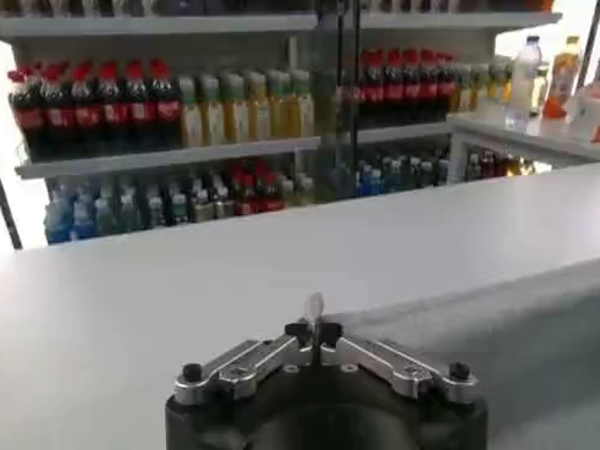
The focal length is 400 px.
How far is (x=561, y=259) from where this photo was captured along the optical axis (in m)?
0.426

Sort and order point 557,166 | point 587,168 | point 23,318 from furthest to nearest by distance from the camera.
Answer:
point 557,166
point 587,168
point 23,318

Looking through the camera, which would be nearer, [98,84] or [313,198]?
[98,84]

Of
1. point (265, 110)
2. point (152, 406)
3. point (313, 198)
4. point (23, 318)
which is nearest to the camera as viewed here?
point (152, 406)

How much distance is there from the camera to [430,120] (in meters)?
1.446

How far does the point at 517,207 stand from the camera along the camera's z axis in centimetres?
56.0

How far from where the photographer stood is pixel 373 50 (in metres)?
1.605

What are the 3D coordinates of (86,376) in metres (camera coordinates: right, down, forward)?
(-0.151, 0.106, 0.277)

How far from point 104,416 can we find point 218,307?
12.6 centimetres

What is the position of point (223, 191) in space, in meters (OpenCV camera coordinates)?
(-0.248, -0.108, 1.290)

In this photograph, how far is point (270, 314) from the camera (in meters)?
0.344

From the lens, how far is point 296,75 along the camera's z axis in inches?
49.78

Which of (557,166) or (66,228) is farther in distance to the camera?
(66,228)

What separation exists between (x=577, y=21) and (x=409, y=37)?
1.387 metres

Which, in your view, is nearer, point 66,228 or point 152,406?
point 152,406

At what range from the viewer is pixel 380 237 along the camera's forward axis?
477 mm

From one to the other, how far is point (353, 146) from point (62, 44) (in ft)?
3.242

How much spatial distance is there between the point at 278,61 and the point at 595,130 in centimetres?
107.2

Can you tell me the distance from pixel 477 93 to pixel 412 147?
1.001 ft

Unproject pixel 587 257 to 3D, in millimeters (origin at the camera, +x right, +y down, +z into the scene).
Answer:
(301, 34, 431)

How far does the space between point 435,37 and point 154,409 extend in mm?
1871

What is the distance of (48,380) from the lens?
0.273 meters

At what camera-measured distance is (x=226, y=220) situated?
0.524 m
